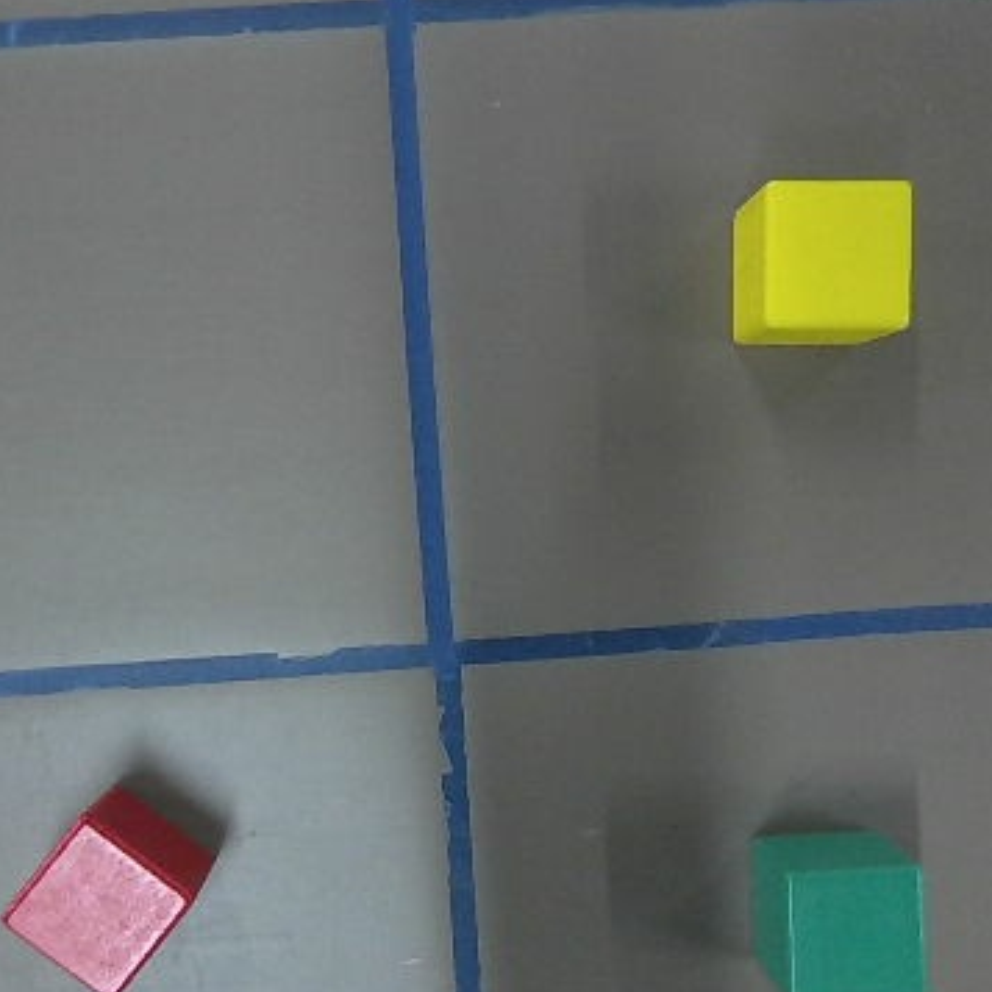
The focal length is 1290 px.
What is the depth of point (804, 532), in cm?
49.9
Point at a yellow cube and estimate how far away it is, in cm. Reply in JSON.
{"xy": [826, 245], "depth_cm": 44.6}
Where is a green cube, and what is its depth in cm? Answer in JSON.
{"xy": [837, 893], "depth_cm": 46.7}
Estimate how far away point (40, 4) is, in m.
0.474
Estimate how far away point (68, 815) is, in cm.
50.4
